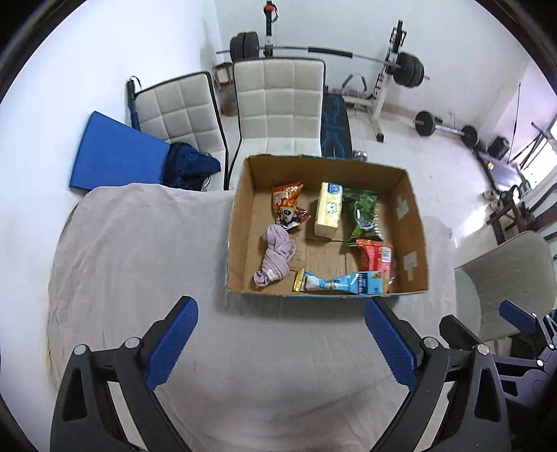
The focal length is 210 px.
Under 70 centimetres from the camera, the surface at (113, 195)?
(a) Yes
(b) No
a
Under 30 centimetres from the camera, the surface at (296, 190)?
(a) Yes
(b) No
b
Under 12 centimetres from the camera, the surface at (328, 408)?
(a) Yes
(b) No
b
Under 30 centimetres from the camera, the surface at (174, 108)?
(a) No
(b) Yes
a
